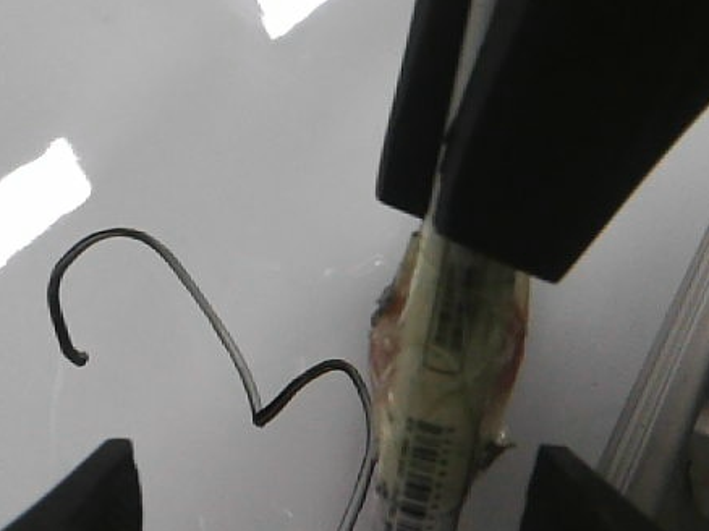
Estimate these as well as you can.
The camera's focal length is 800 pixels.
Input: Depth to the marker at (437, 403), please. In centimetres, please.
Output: Approximately 12.6 cm.
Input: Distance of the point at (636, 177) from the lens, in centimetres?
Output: Approximately 10.6 cm.
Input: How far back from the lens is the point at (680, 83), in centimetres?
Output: Approximately 9.9 cm.
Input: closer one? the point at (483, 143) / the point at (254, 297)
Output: The point at (483, 143).
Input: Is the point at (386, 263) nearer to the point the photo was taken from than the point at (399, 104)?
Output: No.
